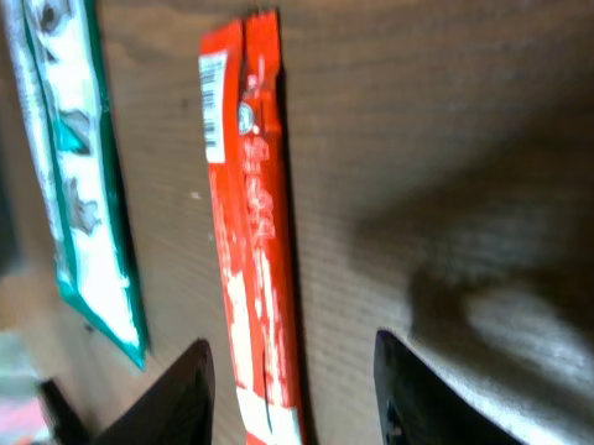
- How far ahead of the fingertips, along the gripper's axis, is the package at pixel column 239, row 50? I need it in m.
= 0.054
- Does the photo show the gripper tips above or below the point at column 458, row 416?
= above
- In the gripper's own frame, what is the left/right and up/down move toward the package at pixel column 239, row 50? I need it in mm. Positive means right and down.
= [-13, -68]
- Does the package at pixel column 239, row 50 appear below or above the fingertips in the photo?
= above
